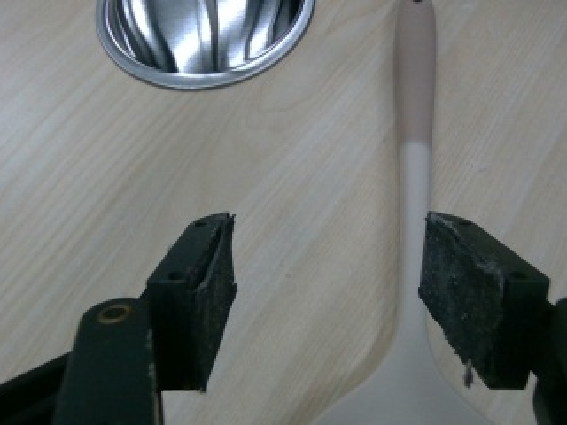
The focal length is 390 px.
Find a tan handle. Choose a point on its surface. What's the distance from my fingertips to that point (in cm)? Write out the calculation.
Where the fingertips would meet: at (330, 238), depth ≈ 11.4 cm
Tan handle: at (415, 23), depth ≈ 24.9 cm
Ahead = object depth − fingertip depth = 24.9 − 11.4 = 13.5 cm
Right of the fingertips ≈ 6.7 cm
Down from the fingertips ≈ -13.1 cm
Total distance = √(ahead² + right² + down²) = √(13.5² + 6.7² + (-13.1)²) = 20.0 cm
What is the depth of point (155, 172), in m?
0.23
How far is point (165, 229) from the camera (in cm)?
21.5
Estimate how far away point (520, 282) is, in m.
0.07
